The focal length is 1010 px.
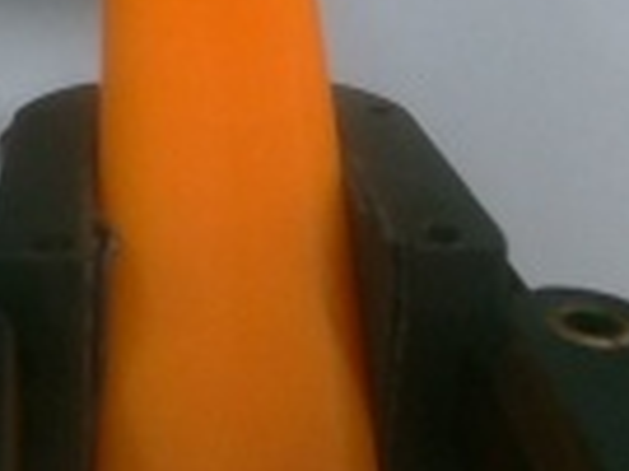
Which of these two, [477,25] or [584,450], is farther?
[477,25]

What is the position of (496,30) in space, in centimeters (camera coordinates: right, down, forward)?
(4.0, -4.6, 23.4)

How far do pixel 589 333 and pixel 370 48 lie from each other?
14.9 centimetres

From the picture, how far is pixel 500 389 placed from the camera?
7.8 cm

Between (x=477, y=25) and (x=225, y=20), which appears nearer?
(x=225, y=20)

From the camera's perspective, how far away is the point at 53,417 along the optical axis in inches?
3.02

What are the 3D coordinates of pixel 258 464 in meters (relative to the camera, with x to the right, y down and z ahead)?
(-0.004, 0.016, 0.076)

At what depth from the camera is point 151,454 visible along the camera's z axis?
0.076 metres

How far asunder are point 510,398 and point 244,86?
2.9 centimetres

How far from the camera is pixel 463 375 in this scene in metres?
0.083

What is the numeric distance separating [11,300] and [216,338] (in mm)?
16

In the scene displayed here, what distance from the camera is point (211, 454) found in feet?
0.249

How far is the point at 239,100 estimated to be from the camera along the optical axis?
0.078 meters

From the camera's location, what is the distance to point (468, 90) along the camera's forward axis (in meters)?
0.223

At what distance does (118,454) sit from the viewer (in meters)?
0.078

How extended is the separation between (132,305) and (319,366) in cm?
1.5

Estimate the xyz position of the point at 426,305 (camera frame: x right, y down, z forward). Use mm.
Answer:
(8, 5, 80)

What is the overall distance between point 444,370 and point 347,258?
11 mm

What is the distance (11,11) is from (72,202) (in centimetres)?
12.8

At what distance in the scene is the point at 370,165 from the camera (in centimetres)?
8.9
